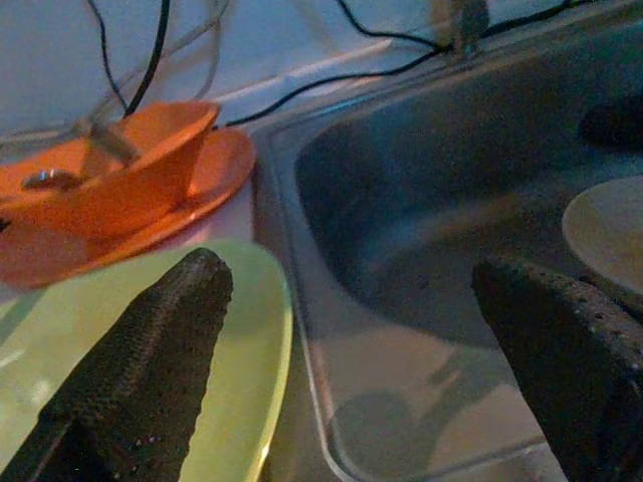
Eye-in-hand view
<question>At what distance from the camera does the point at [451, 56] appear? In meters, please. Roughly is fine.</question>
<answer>~0.45 m</answer>
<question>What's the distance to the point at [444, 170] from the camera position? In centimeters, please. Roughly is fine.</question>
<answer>~46 cm</answer>
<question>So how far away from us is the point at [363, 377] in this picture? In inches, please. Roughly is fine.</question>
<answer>~6 in</answer>
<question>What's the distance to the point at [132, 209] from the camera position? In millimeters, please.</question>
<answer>~280 mm</answer>
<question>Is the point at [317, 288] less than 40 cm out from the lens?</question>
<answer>yep</answer>
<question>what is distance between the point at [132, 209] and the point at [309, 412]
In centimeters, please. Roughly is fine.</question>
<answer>~20 cm</answer>
